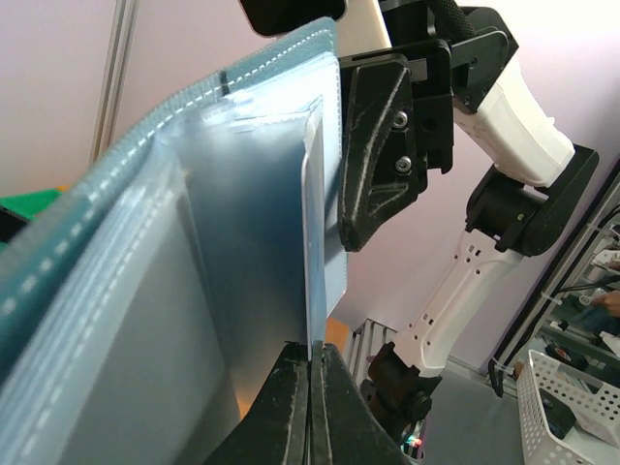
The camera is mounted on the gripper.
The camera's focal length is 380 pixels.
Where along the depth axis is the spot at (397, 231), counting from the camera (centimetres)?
78.5 cm

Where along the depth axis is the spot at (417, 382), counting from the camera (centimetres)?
48.0 cm

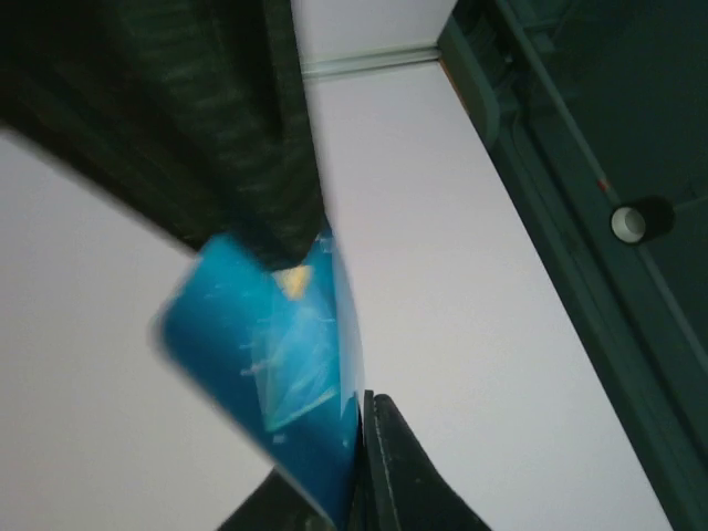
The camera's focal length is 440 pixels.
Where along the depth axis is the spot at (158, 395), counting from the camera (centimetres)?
54.3 cm

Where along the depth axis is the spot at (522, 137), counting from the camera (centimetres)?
224.3 cm

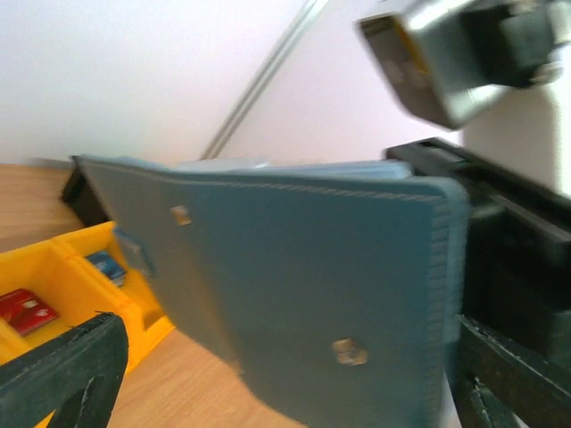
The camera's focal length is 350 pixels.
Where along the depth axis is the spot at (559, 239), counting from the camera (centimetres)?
9.1 cm

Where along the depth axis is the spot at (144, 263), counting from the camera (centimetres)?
16.6 cm

